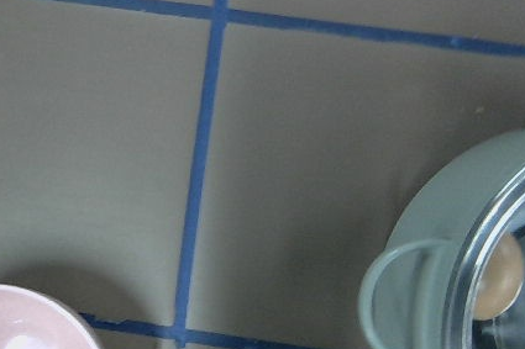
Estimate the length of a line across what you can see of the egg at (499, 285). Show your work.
Physical size ≈ 5.3 cm
Opposite edges: (490, 318), (514, 236)
Apparent size = sqrt((514 - 490)^2 + (318 - 236)^2) = 85 px
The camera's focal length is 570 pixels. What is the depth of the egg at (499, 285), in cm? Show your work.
Distance = focal length * physical size / apparent size = 570 * 5.3 / 85 = 35.5 cm
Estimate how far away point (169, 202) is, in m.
0.432
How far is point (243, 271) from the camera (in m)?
0.432
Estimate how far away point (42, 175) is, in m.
0.436
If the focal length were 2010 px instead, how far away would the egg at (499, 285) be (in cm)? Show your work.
Distance = focal length * physical size / apparent size = 2010 * 5.3 / 85 = 125.3 cm
